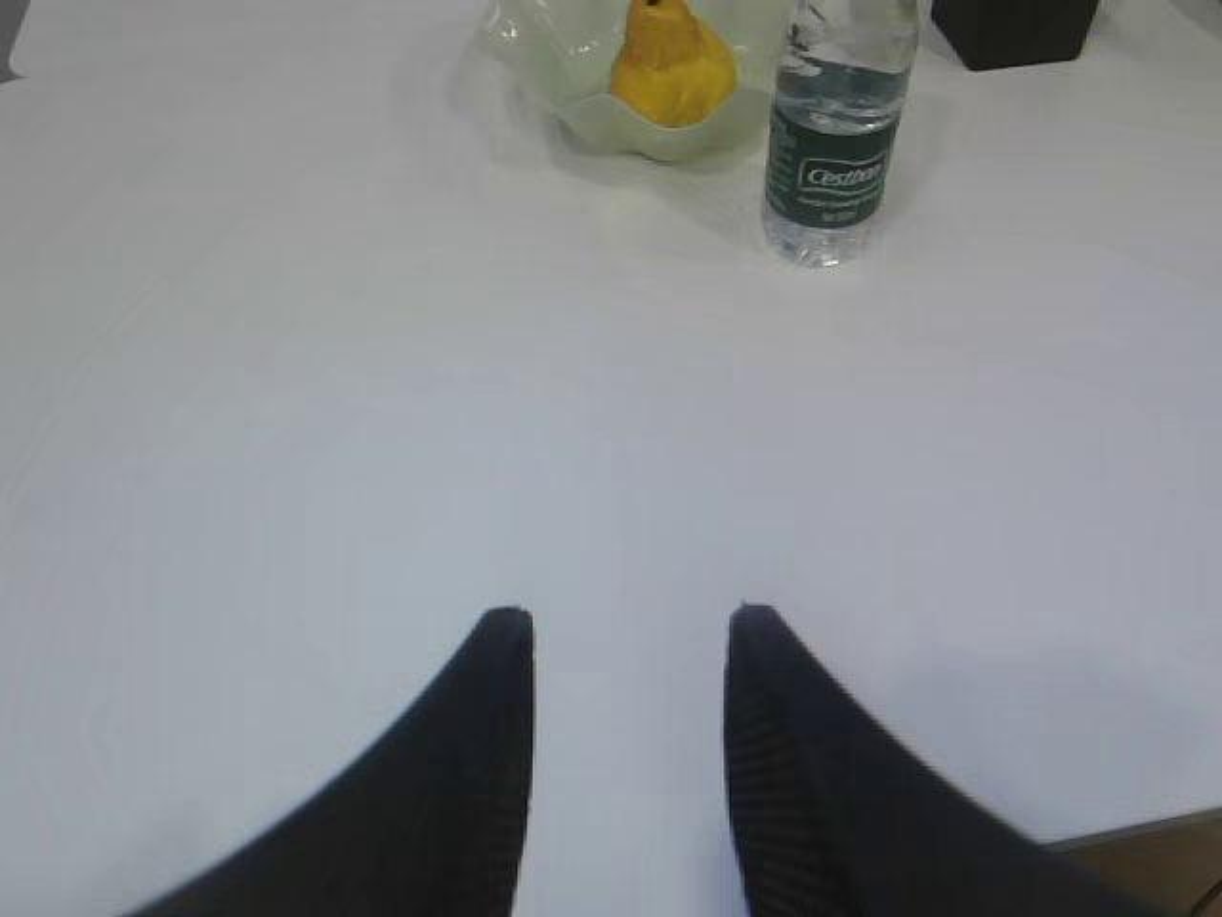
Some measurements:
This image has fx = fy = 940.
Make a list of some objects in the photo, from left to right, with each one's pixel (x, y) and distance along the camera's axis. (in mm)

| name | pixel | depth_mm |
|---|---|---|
| translucent green bowl | [562, 54] | 606 |
| yellow pear | [671, 67] | 514 |
| clear plastic water bottle | [842, 75] | 409 |

